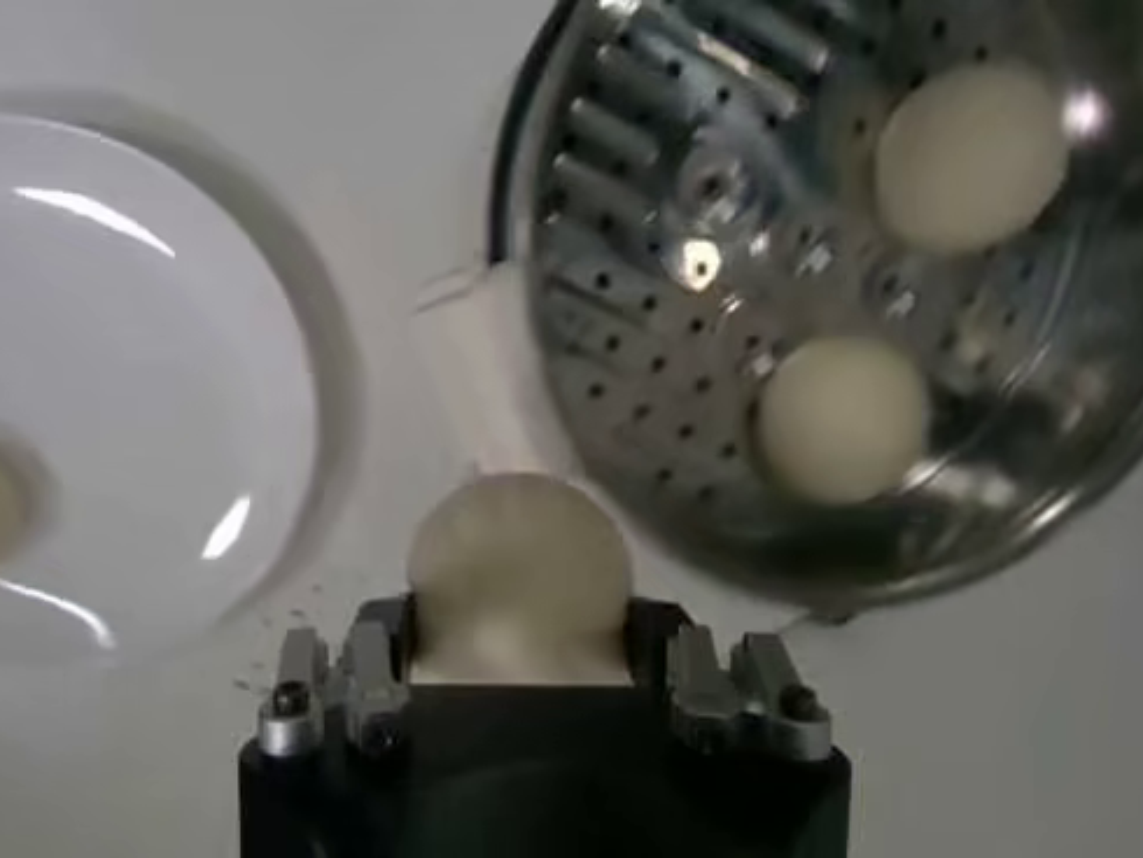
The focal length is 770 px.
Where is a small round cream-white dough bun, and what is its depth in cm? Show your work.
Position in the image: (973, 148)
Opposite edges: (957, 69), (983, 247)
Size in pixels = sqrt((983 - 957)^2 + (247 - 69)^2) = 180 px
True size: about 7.5 cm
Depth = focal length * true size / size in pixels = 770 * 7.5 / 180 = 32.1 cm
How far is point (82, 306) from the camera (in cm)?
44.2
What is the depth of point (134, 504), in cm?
47.7
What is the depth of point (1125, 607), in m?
0.566
